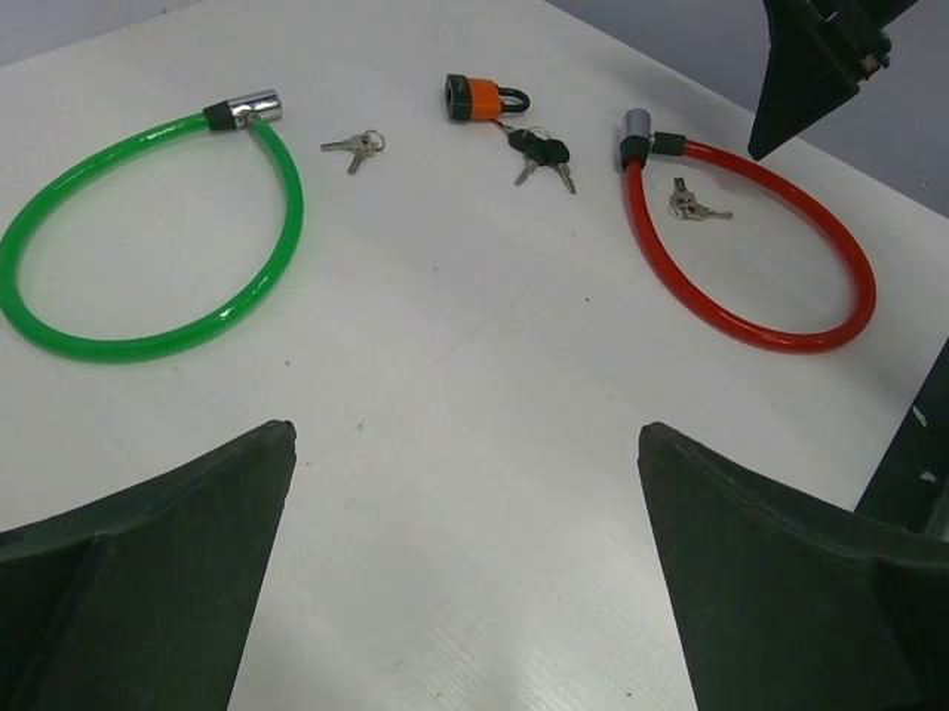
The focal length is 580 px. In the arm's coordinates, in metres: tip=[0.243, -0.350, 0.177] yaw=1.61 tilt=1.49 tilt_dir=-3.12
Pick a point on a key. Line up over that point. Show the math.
Key: at (558, 154)
Spot straight below the gripper: (426, 592)
Gap right in the image ≈ 0.089 m
Gap up in the image ≈ 0.335 m
Image right, in the arm's axes = (cos(yaw), sin(yaw)) = (cos(1.61), sin(1.61)) = (-0.039, 0.999)
Image up, in the arm's axes = (-sin(yaw), cos(yaw)) = (-0.999, -0.039)
Move = gap right · image right + gap up · image up = 0.089 · (-0.039, 0.999) + 0.335 · (-0.999, -0.039) = (-0.338, 0.076) m
Goal = tip + move = (0.243, -0.350) + (-0.338, 0.076) = (-0.095, -0.274) m
Distance to move = √((-0.338)² + 0.076²) = 0.346 m
Lined up already (within 0.02 m)? 0.346 ≥ 0.02, so no
